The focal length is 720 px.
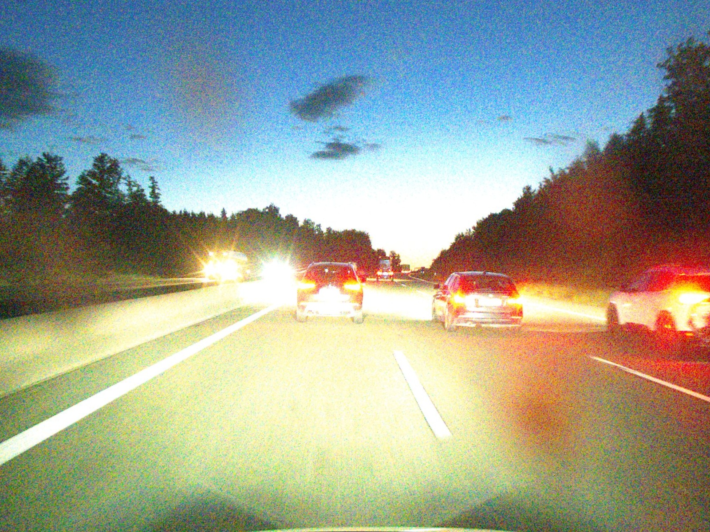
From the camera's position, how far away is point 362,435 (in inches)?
260

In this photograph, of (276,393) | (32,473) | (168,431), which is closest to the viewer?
(32,473)

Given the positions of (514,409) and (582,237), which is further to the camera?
(582,237)

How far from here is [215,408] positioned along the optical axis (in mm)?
7669

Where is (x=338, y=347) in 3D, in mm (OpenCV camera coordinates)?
(-314, 1468, 13592)

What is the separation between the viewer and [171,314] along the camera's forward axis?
53.9 feet

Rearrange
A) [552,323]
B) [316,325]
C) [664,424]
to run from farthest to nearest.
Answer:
[552,323] > [316,325] > [664,424]

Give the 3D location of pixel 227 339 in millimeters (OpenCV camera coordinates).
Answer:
(-2572, 1422, 14506)

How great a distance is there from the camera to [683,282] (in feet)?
43.7

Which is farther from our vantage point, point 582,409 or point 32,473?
point 582,409

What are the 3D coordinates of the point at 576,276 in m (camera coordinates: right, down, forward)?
(14.30, 0.68, 46.28)

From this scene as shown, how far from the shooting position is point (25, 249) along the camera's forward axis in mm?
67407

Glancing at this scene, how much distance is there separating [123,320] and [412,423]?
764 centimetres

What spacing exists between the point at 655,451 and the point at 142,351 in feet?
28.7

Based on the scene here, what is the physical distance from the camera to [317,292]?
16.5 metres

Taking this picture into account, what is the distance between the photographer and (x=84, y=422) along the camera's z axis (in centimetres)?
686

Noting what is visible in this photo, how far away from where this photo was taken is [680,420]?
7.39 meters

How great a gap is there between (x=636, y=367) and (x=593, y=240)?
47.1m

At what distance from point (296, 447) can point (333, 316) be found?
1052 centimetres

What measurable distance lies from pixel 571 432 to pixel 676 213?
5131 centimetres

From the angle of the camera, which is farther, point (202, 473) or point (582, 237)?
point (582, 237)

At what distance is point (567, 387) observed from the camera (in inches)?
369

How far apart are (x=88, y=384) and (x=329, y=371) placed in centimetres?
328
